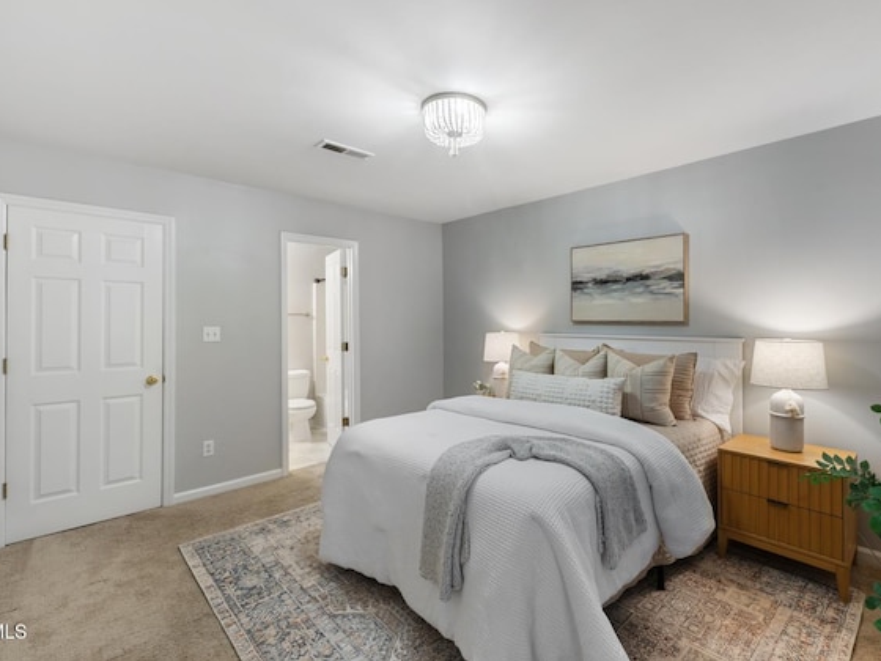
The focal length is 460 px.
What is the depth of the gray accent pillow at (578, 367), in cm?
301.1
